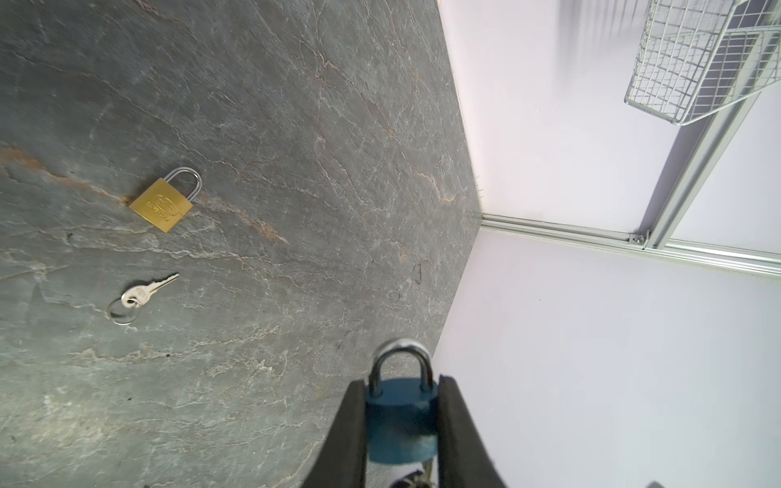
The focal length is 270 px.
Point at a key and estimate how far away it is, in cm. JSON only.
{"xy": [139, 293], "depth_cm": 18.2}
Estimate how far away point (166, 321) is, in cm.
19.7
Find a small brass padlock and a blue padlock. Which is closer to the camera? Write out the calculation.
Small brass padlock: at (161, 204), depth ≈ 17.5 cm
Blue padlock: at (402, 400), depth ≈ 8.0 cm
Comparison: 8.0 < 17.5
Answer: blue padlock
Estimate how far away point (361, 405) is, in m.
0.077
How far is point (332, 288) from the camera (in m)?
0.333
